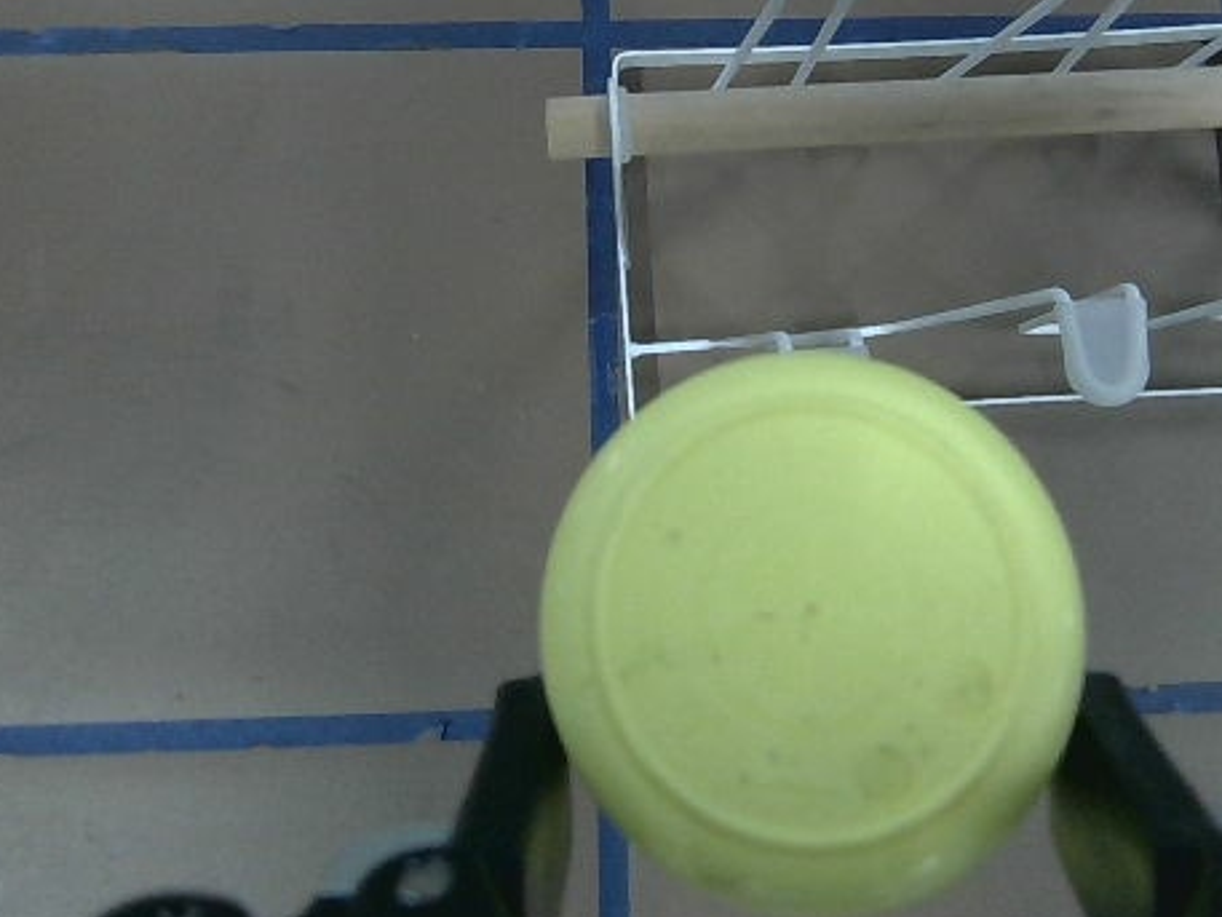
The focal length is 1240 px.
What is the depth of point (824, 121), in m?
0.27
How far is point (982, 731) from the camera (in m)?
0.13
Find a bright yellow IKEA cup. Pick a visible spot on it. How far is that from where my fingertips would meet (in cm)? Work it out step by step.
Where the fingertips would meet: pixel (805, 739), depth ≈ 16.0 cm
Bright yellow IKEA cup: pixel (811, 597), depth ≈ 13.0 cm
Forward = object depth − fingertip depth = 13.0 − 16.0 = -3.0 cm
Right of the fingertips ≈ -0.2 cm
Down from the fingertips ≈ -2.6 cm
Distance = √(forward² + right² + down²) = √((-3.0)² + (-0.2)² + (-2.6)²) = 4.0 cm
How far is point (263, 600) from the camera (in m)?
0.42
